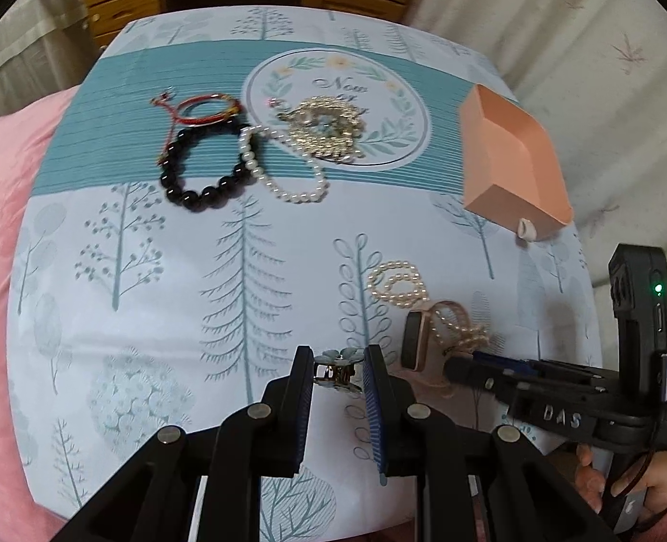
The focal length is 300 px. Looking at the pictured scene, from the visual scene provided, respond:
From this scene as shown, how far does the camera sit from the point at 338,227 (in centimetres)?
22.8

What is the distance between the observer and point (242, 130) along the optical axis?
21.9cm

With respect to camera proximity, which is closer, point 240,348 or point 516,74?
point 240,348

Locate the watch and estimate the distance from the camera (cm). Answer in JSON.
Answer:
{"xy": [415, 339], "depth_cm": 19.2}

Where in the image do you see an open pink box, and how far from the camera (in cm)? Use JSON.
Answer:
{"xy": [508, 161], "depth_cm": 31.0}

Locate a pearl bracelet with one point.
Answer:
(286, 166)

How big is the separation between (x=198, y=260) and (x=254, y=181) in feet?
0.252

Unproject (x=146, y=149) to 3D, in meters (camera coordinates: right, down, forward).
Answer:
(-0.168, -0.111, 0.212)

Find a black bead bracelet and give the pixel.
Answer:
[200,166]

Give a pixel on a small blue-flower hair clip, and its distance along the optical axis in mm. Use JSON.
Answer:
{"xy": [338, 368], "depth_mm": 126}

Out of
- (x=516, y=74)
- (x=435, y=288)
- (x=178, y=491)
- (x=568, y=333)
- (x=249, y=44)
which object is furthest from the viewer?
(x=516, y=74)

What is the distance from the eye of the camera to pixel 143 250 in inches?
7.41

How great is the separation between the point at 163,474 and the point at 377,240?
21.1 cm

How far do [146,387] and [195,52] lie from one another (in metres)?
0.364

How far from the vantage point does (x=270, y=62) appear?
274 millimetres

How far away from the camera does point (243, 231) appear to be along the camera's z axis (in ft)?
0.690

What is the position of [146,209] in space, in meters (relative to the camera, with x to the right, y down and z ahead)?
(-0.148, -0.049, 0.197)

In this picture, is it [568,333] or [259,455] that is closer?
[259,455]

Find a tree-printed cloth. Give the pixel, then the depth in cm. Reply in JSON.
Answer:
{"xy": [189, 268], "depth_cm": 19.4}

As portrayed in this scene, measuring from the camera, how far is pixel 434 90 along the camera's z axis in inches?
12.67

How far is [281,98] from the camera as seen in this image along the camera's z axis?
0.258 meters

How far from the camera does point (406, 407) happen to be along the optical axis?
0.080 m

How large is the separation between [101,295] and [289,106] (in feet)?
0.775
